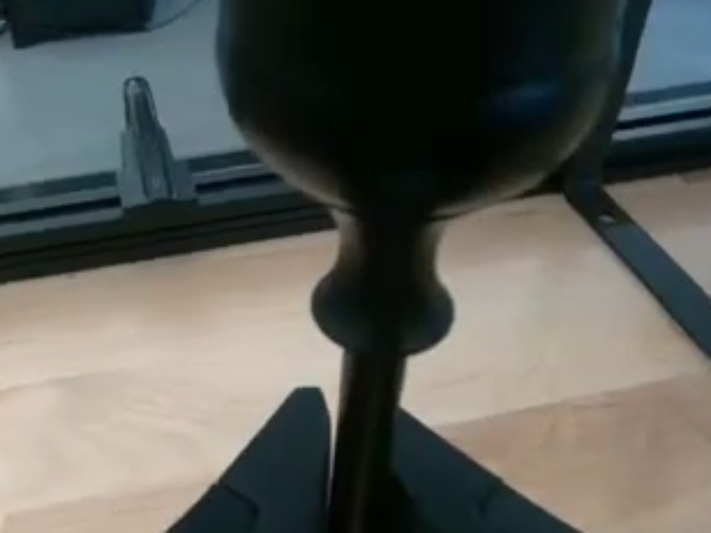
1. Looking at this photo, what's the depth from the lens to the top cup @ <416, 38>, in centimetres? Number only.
5.9
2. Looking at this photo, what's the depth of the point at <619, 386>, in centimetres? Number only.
21.4
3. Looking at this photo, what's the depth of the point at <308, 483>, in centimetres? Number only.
7.4
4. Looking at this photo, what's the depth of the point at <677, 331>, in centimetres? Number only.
23.0
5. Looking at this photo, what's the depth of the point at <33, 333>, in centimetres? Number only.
22.7
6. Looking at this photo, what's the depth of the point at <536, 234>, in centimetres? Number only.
26.2
